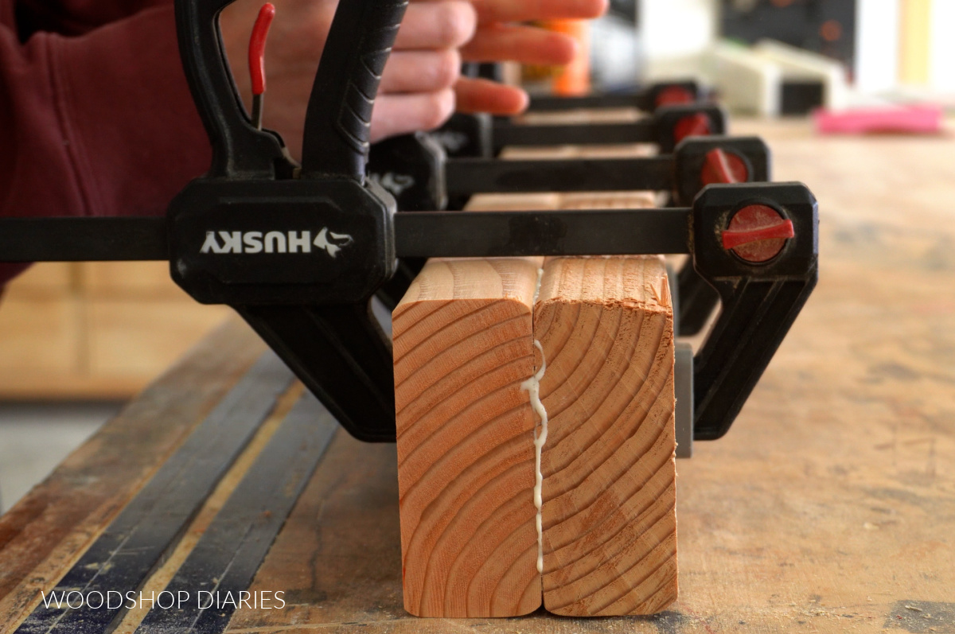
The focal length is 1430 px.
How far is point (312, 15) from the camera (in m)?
0.474
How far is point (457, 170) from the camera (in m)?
0.567
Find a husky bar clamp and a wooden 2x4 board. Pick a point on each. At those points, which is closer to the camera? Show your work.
Husky bar clamp: at (529, 176), depth: about 56.9 cm
Wooden 2x4 board: at (536, 437), depth: about 40.1 cm
Depths: 40.1 < 56.9
Closer: wooden 2x4 board
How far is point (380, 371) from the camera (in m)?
0.434
